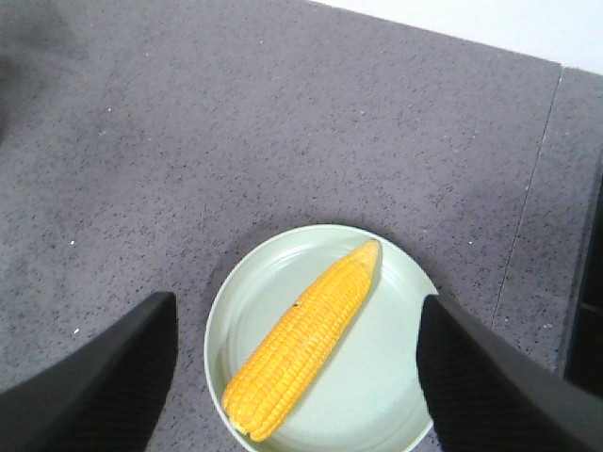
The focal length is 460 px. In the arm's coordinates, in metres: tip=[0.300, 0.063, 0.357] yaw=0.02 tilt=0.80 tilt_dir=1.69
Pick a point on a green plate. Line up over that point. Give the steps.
Green plate: pixel (377, 396)
Where the gripper would land: (329, 392)
Gap right in the picture ≈ 0.036 m
Gap up in the picture ≈ -0.003 m
Picture right, in the arm's axes = (cos(yaw), sin(yaw)) = (cos(0.02), sin(0.02)) = (1.000, 0.020)
Picture up, in the arm's axes = (-sin(yaw), cos(yaw)) = (-0.020, 1.000)
Move = gap right × picture right + gap up × picture up = 0.036 × (1.000, 0.020) + (-0.003) × (-0.020, 1.000) = (0.036, -0.002) m
Goal = tip + move = (0.300, 0.063) + (0.036, -0.002) = (0.336, 0.061) m
Length of the move = √(0.036² + (-0.002)²) = 0.036 m
Lined up already (within 0.02 m)? 0.036 ≥ 0.02, so no
